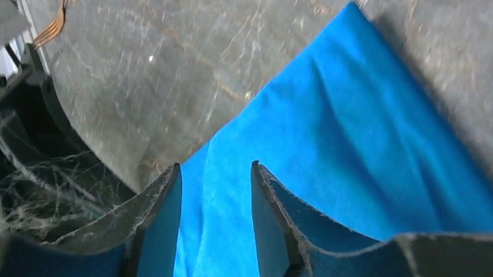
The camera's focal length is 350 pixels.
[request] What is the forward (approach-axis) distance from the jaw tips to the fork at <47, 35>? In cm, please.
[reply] about 28.7 centimetres
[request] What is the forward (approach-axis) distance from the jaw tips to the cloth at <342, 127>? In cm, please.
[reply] about 1.8 centimetres
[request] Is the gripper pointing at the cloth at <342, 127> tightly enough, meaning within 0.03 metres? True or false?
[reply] false
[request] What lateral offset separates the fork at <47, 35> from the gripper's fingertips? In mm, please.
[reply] left by 213 millimetres
